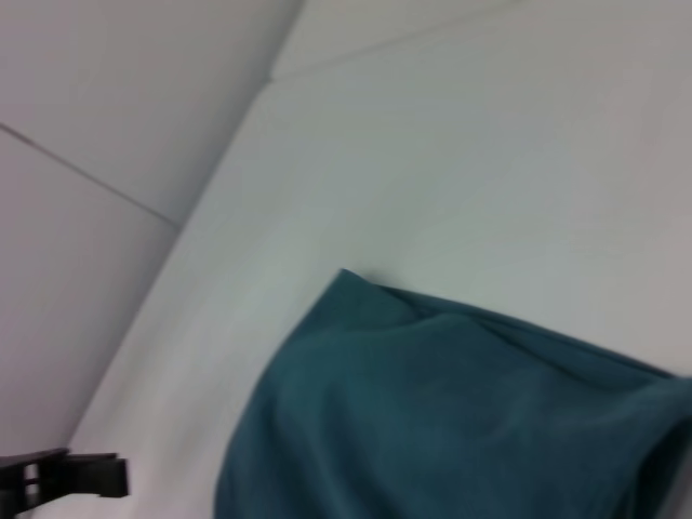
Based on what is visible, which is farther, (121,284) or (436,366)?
(121,284)

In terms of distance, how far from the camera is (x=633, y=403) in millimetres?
266

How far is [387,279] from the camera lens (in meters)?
0.448

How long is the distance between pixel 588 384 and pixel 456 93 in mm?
273

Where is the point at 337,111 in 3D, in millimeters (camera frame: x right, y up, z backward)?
(-14, 145, -634)

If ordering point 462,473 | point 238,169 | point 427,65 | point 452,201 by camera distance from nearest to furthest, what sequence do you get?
point 462,473 < point 452,201 < point 427,65 < point 238,169

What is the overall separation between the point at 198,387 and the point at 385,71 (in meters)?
0.330

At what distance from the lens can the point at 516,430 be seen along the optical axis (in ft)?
0.981

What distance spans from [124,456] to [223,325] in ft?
0.527

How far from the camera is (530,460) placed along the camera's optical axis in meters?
0.286

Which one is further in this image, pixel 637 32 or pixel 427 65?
pixel 427 65

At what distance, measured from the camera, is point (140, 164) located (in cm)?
80.6

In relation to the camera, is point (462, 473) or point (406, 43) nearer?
point (462, 473)

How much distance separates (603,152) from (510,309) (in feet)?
0.325

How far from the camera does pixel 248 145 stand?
77.5 cm

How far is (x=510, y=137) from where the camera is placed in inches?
16.64

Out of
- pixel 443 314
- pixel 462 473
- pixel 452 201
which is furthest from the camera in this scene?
pixel 452 201

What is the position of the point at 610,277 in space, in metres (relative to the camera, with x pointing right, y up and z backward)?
(0.124, -0.007, -0.317)

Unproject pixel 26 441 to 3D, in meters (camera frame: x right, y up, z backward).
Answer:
(-0.368, -0.203, -0.748)

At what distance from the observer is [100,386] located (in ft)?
2.507

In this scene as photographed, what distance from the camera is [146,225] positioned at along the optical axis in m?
0.821

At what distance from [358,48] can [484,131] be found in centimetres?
26.9

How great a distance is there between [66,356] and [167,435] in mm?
266
